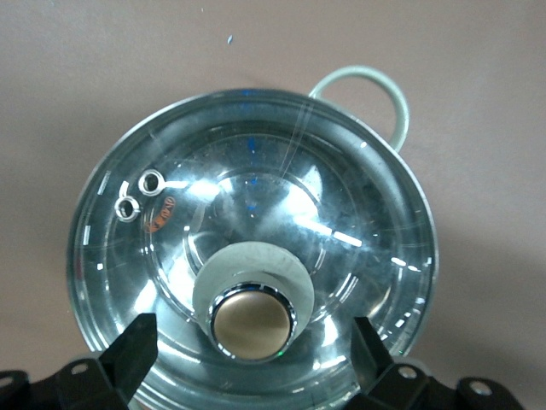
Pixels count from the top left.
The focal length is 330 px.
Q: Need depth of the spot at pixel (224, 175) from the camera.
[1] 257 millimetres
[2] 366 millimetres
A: [1] 257 millimetres
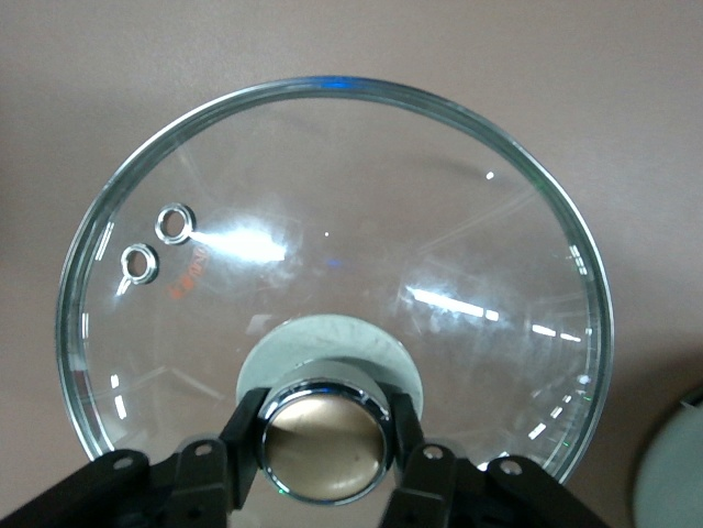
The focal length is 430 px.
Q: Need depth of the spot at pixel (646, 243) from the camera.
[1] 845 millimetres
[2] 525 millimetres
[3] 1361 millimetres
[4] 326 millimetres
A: [4] 326 millimetres
